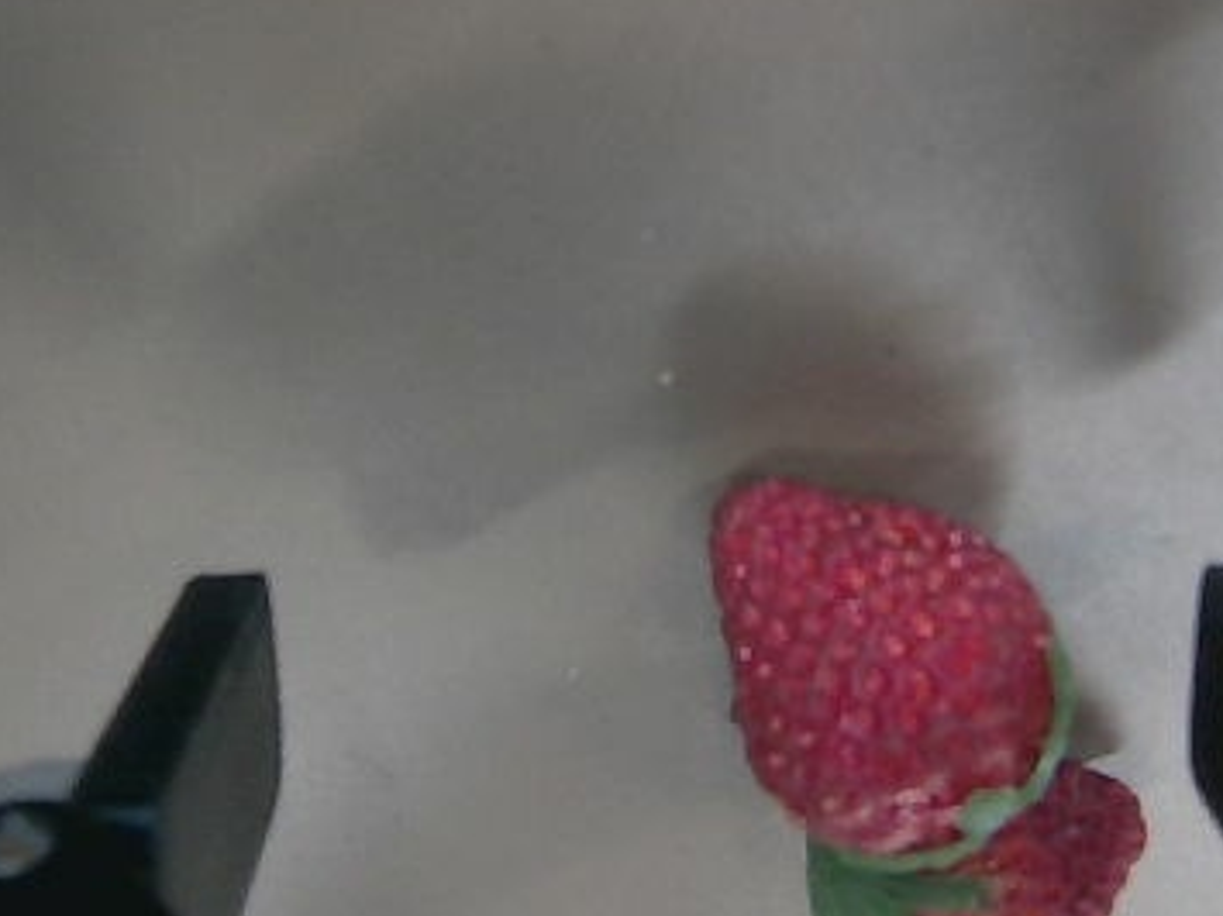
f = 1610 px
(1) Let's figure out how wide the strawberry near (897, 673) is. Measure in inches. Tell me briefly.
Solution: The strawberry near (897, 673): about 1.1 inches.
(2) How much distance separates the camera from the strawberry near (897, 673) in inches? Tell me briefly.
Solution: 5.6 inches or so.
